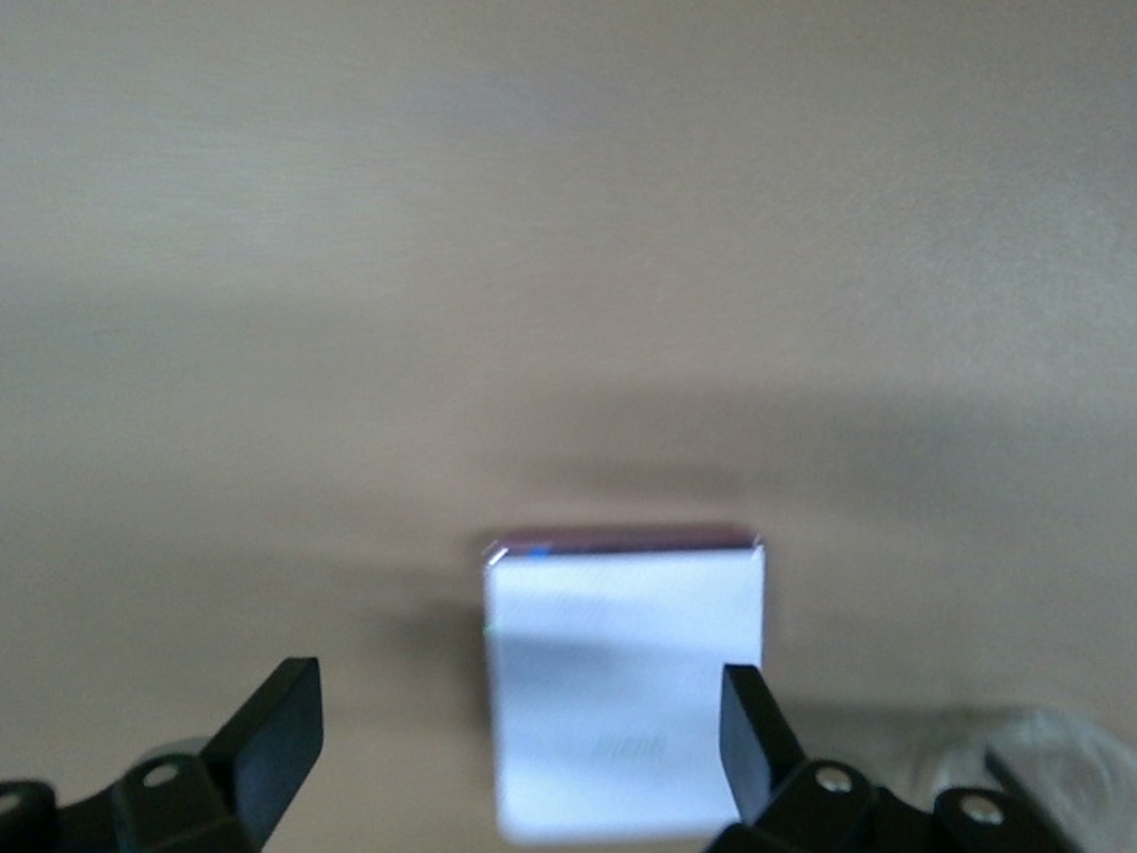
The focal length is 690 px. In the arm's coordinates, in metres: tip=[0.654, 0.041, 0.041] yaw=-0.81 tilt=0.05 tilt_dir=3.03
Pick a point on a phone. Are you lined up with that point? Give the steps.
Phone: pixel (613, 626)
Where the gripper would land: (536, 628)
Gap right in the picture: about 0.022 m
Gap up in the picture: about 0.000 m
Picture right, in the arm's axes = (cos(yaw), sin(yaw)) = (cos(-0.81), sin(-0.81)) = (0.689, -0.724)
Picture up, in the arm's axes = (-sin(yaw), cos(yaw)) = (0.724, 0.689)
Move = gap right * picture right + gap up * picture up = 0.022 * (0.689, -0.724) + 0.000 * (0.724, 0.689) = (0.015, -0.016) m
Goal = tip + move = (0.654, 0.041) + (0.015, -0.016) = (0.669, 0.025) m
Length of the move = sqrt(0.015^2 + (-0.016)^2) = 0.022 m
Lined up (within 0.02 m)? 0.022 >= 0.02, so no
